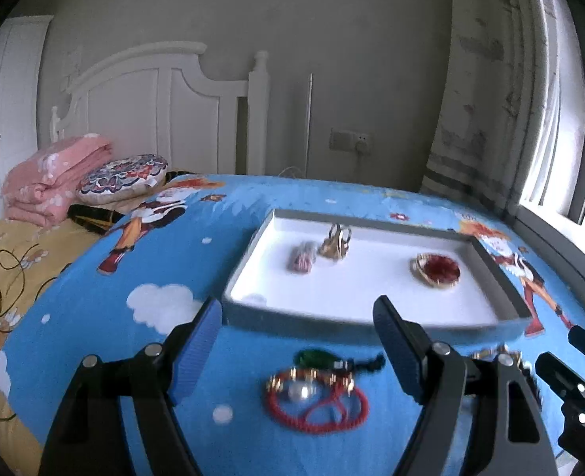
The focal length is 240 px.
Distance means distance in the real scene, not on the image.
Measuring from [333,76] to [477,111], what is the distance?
1.830 ft

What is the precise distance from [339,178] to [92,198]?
0.947 m

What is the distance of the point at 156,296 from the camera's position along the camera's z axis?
0.673 ft

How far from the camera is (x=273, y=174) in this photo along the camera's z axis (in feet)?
3.298

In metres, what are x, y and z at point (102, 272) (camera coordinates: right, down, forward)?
(-0.226, 0.040, 0.223)

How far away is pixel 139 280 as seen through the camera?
0.221m

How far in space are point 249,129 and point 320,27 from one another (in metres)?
0.532

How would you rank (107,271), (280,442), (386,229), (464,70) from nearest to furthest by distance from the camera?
(280,442) < (107,271) < (386,229) < (464,70)

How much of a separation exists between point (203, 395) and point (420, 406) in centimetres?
14.9

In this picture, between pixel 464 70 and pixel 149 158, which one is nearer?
pixel 464 70

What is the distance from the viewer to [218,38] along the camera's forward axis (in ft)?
2.418

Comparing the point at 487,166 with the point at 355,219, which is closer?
the point at 355,219

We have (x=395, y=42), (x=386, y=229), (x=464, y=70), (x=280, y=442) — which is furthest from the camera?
(x=395, y=42)

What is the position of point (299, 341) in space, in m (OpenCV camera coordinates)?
(0.005, 0.080, 0.177)

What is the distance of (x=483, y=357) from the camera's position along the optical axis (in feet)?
0.469

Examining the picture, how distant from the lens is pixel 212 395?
13.1cm

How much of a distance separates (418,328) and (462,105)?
0.824 m

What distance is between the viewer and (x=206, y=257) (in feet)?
0.876

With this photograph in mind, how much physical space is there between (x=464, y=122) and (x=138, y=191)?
1.049 meters

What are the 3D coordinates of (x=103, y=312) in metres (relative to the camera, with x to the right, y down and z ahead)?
(-0.182, 0.071, 0.175)

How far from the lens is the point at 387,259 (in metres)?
0.278

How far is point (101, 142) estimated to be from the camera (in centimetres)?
86.7

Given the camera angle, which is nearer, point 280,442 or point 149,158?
point 280,442
